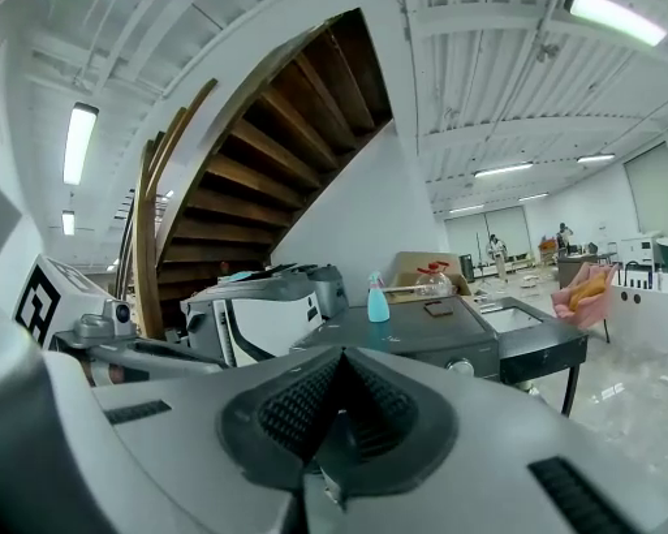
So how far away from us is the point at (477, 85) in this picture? 120cm from the camera.
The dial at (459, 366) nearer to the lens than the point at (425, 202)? Yes
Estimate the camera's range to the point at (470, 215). The point at (470, 215) sits about 498cm away.
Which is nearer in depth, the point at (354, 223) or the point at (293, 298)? The point at (293, 298) is closest.
